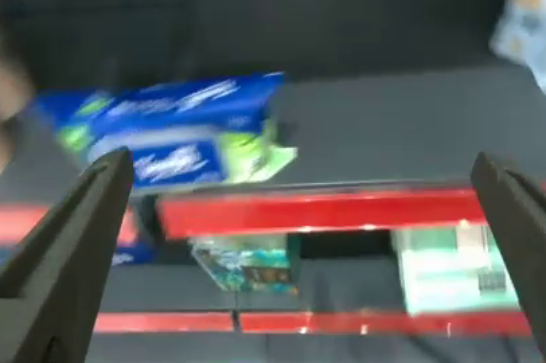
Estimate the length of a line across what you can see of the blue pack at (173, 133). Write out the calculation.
Actual size ≈ 16.8 cm
Edge pixels: (63, 143), (264, 126)
Size in the image = √((264 − 63)² + (143 − 126)²) = 202 px
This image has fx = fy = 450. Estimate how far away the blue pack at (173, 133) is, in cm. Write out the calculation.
Depth = focal length × actual size / size in the image = 450 × 16.8 / 202 = 37.4 cm
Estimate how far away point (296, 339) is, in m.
1.078
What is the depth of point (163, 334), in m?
1.146
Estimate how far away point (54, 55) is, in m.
0.551
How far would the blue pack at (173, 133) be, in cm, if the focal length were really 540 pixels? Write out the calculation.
Depth = focal length × actual size / size in the image = 540 × 16.8 / 202 = 44.9 cm
